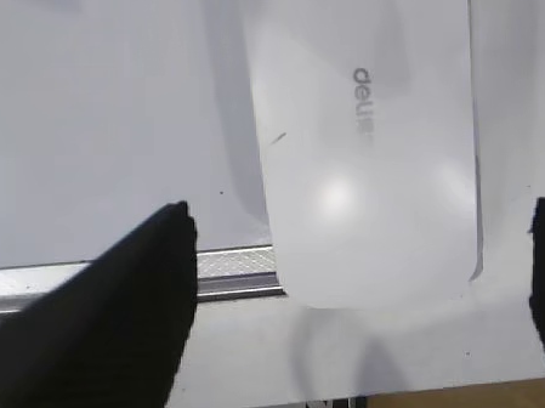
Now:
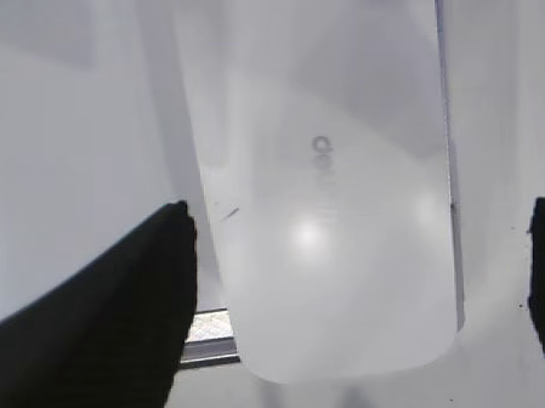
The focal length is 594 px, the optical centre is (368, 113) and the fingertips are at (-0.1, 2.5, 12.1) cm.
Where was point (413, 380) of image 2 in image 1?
[431, 330]
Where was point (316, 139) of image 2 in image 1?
[357, 70]
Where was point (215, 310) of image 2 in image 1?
[260, 245]
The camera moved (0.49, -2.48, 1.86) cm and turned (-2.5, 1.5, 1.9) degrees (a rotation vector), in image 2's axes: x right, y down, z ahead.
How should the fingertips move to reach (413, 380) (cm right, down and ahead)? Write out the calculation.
Match in image 1: (431, 330)
Lens distortion: small
Corrected for the turn = (431, 330) rotated by (2.5, -1.5, -1.9) degrees = (421, 299)
Shift in y = 299 − 380 = -81 px
Pixels from centre = 299 − 113 = 186 px
Depth = (focal length × move down − pixels from centre × move ahead) / shift = (594 × (-2.48) − 186 × 1.86) / (-81) = (-1473.12 − 345.96) / (-81) = -1819.08 / (-81) = 22.5 cm
Right of the camera = (x − centre x) × depth / focal length = (413 − 368) × 22.5 / 594 = 1.7 cm
Down from the camera = (y − centre y) × depth / focal length = (380 − 113) × 22.5 / 594 = 10.1 cm
From the fingertips = (right, down, depth) − fingertips = (1.7, 10.1, 22.5) − (-0.1, 2.5, 12.1) = (1.8, 7.6, 10.4) cm
Between the fingers? no
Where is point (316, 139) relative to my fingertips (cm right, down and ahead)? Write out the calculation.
Match in image 1: (357, 70)
Lens distortion: small
Corrected for the turn = (357, 70) rotated by (2.5, -1.5, -1.9) degrees = (339, 44)
Shift in y = 44 − 139 = -95 px
Pixels from centre = 44 − 113 = -69 px
Depth = (focal length × move down − pixels from centre × move ahead) / shift = (594 × (-2.48) − (-69) × 1.86) / (-95) = (-1473.12 − (-128.34)) / (-95) = -1344.78 / (-95) = 14.2 cm
Right of the camera = (x − centre x) × depth / focal length = (316 − 368) × 14.2 / 594 = -1.2 cm
Down from the camera = (y − centre y) × depth / focal length = (139 − 113) × 14.2 / 594 = 0.6 cm
From the fingertips = (right, down, depth) − fingertips = (-1.2, 0.6, 14.2) − (-0.1, 2.5, 12.1) = (-1.1, -1.9, 2.1) cm
Between the fingers? no
